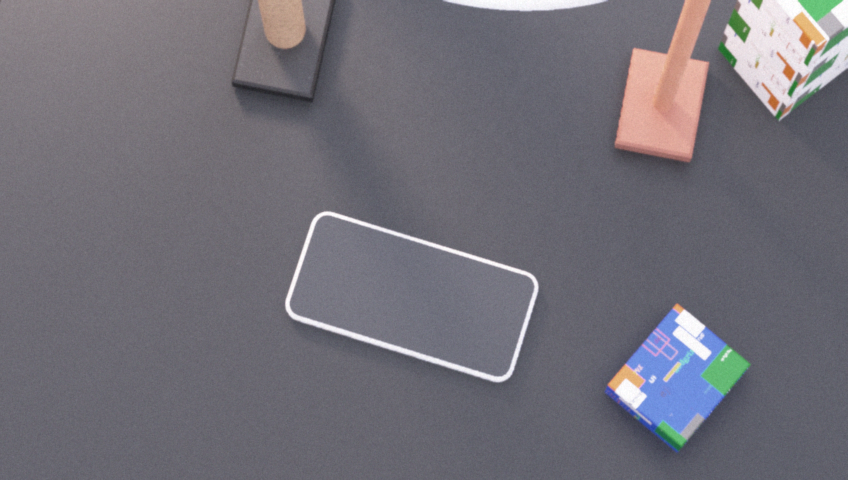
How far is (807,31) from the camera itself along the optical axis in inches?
56.98

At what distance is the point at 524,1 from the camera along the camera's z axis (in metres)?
1.45

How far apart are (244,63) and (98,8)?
0.11 meters

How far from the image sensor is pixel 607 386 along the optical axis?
5.055 ft

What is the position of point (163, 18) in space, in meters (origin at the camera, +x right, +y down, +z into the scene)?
(-0.179, -0.152, 1.623)

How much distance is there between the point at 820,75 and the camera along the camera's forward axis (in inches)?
61.26

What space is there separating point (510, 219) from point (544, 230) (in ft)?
0.08

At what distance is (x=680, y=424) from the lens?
1.53 meters

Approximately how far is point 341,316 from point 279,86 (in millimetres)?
163

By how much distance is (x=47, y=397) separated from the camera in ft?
5.13

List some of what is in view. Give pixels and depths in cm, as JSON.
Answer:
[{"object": "box", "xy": [677, 378], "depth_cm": 153.7}]

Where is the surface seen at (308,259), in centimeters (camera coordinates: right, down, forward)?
(-7.7, 1.3, 157.6)

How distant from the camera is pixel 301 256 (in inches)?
62.14

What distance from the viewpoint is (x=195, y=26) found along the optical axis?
1.62 m

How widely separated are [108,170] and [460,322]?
26.0 centimetres
